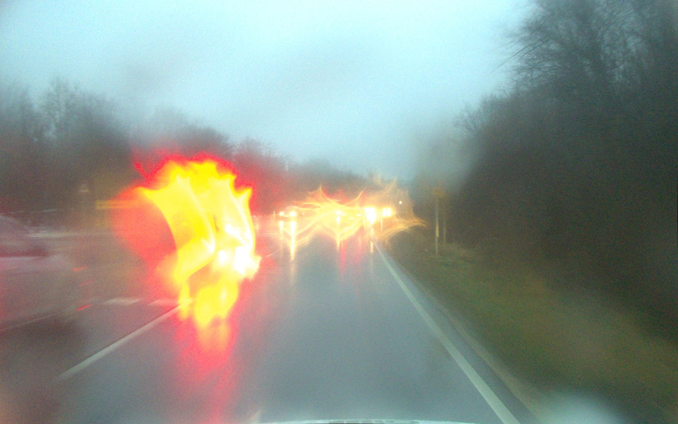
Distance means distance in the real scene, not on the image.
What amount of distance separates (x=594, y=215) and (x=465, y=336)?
994cm

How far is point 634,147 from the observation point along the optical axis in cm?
1596

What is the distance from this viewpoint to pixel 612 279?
568 inches

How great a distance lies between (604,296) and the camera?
13190 mm

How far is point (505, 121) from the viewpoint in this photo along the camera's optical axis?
23.5 meters

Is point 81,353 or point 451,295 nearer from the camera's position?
point 81,353

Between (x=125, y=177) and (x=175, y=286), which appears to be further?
(x=125, y=177)

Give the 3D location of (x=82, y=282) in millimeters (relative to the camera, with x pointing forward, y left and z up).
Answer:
(7359, 3377, -905)

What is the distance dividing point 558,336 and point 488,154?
19075mm

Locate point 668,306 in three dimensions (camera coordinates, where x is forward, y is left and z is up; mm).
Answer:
(12362, -7021, -2025)

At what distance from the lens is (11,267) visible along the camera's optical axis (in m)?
5.84

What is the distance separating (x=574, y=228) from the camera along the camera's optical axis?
16.8m

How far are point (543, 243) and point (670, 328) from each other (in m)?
8.99

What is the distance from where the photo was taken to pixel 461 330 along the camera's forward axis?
7594mm

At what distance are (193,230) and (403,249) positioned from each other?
913cm

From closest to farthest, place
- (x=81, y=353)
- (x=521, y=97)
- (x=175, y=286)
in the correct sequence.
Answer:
(x=81, y=353)
(x=175, y=286)
(x=521, y=97)

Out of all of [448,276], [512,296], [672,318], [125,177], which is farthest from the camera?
[125,177]

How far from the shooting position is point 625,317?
10798mm

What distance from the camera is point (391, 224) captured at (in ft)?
141

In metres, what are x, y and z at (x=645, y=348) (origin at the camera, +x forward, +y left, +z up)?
(6.70, -3.54, -1.57)

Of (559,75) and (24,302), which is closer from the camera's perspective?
(24,302)

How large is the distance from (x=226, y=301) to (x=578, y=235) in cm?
1069

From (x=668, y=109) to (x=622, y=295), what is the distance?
440 centimetres
